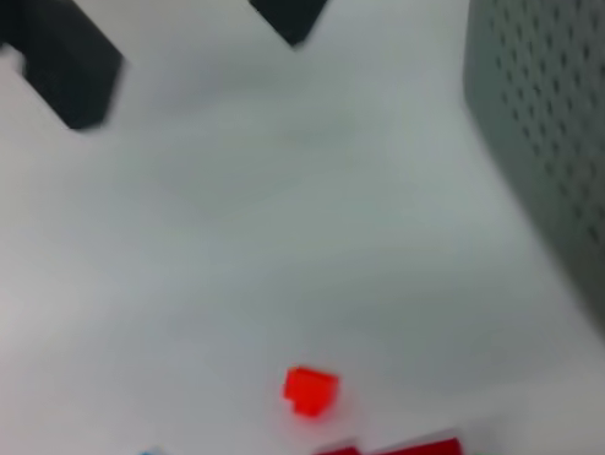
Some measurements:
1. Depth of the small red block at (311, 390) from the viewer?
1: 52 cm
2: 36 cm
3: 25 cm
3
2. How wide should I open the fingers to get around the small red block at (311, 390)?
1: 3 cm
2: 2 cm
2
